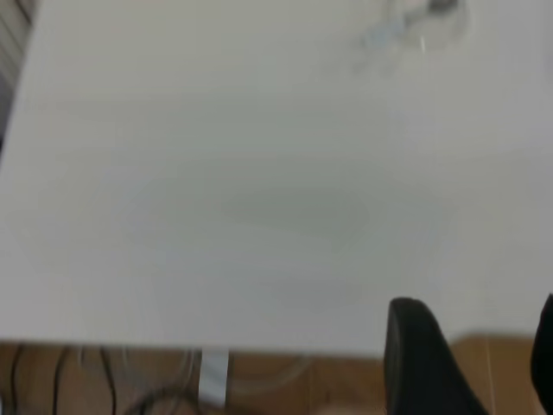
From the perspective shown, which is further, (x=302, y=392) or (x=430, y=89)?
(x=302, y=392)

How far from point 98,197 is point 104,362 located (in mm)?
801

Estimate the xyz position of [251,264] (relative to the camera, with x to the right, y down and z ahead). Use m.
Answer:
(-0.029, 0.046, 0.482)

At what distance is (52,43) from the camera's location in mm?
568

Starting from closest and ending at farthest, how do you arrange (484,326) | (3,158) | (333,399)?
(484,326) < (3,158) < (333,399)

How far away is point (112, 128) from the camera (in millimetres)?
533

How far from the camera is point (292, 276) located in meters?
0.477

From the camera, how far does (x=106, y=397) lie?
1.164m

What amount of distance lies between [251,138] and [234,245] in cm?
11.1

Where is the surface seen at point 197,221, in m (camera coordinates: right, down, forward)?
(-0.080, 0.008, 0.497)

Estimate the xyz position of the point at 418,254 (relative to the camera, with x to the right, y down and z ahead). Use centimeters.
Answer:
(12.3, 3.7, 48.0)

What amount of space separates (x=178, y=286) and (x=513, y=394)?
2.306 feet

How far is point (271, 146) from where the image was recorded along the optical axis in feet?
1.710

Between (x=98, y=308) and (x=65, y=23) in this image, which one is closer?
(x=98, y=308)

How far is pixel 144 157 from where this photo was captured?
1.708ft

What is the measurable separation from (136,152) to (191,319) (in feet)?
0.577

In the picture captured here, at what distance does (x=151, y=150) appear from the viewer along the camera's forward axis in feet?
1.716

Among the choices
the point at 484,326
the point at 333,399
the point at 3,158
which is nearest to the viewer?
the point at 484,326

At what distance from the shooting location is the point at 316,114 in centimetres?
53.1

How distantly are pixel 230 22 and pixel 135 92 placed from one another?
0.414ft

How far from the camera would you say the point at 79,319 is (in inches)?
18.42

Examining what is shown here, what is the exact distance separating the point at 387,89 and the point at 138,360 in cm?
90.3

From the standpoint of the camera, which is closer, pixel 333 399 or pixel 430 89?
pixel 430 89
